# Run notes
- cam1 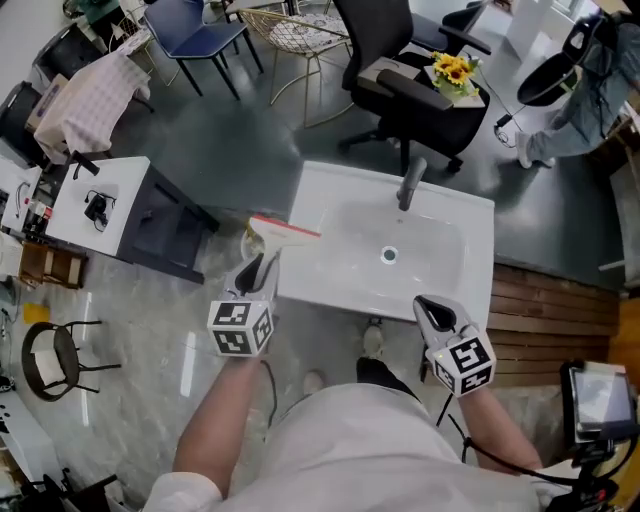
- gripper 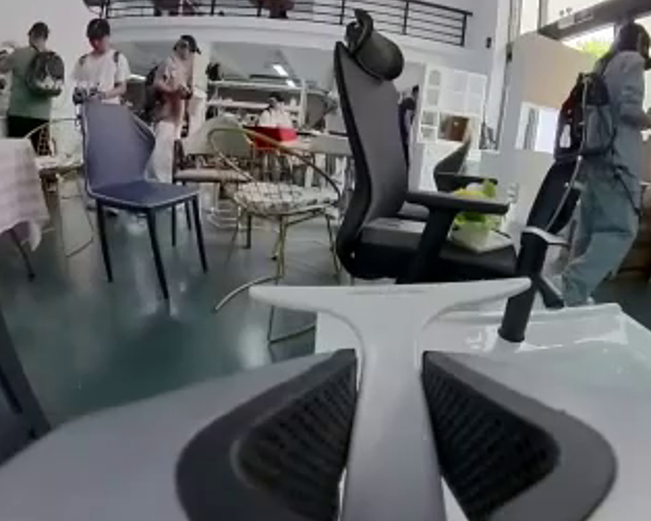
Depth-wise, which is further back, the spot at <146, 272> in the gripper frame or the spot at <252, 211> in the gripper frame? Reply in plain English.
The spot at <146, 272> in the gripper frame is the farther one.

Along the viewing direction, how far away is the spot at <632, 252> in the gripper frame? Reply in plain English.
1.65 metres or so.

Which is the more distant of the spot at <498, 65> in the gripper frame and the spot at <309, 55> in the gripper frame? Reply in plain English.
The farther one is the spot at <309, 55> in the gripper frame.

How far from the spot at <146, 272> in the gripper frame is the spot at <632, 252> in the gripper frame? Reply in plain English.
About 3.18 metres, straight-line.

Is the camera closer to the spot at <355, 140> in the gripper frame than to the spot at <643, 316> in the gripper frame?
yep

